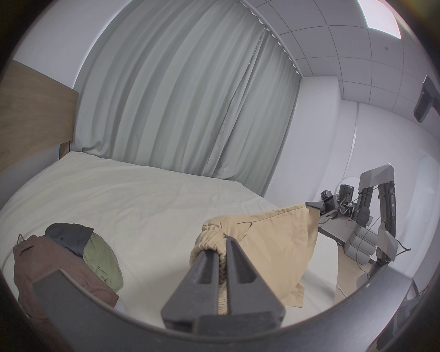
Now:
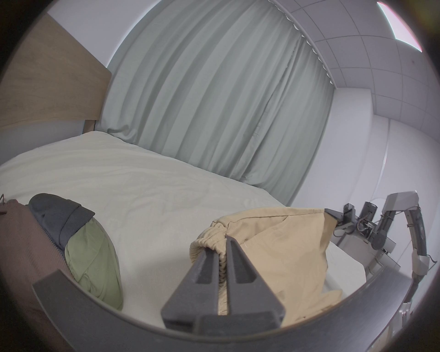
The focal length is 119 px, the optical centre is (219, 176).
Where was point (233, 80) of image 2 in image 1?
[195, 84]
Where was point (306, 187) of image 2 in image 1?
[278, 174]
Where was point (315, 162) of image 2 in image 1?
[285, 150]
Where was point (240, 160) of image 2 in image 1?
[210, 158]
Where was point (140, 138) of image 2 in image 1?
[113, 151]
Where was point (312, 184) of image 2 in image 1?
[283, 171]
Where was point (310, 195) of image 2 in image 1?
[282, 181]
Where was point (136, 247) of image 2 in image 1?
[126, 246]
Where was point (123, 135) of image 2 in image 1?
[97, 151]
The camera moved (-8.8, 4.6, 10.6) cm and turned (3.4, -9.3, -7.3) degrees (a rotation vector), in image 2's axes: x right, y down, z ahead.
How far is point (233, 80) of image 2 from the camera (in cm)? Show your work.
Match in image 1: (195, 84)
Lens distortion: too large to triangulate
Depth by eye ≈ 91.3 cm
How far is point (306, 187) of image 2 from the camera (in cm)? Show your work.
Match in image 1: (278, 174)
Lens distortion: too large to triangulate
Depth by eye ≈ 176.4 cm
